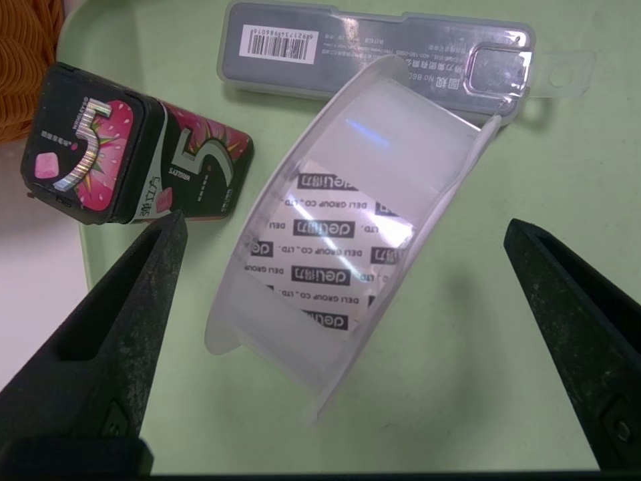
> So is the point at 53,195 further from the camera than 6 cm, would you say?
Yes.
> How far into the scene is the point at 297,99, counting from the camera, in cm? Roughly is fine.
Approximately 20 cm.
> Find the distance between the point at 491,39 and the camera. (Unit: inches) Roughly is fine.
The point at 491,39 sits about 6 in away.
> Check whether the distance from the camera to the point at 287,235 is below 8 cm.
No.
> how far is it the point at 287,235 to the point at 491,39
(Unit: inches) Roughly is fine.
Somewhere around 5 in.
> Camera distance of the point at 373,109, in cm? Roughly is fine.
It's 10 cm away.
